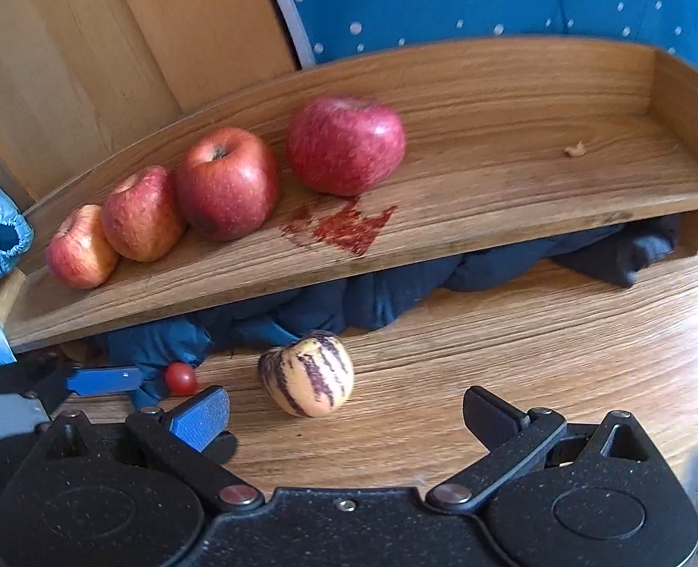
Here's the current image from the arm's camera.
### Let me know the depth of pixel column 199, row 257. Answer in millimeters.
220 millimeters

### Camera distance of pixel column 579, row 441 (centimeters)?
7.5 centimeters

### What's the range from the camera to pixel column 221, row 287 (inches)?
7.8 inches

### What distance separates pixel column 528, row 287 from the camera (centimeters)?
22.3 centimeters

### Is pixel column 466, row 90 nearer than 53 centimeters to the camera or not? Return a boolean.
true

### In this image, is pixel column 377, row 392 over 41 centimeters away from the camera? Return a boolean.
false

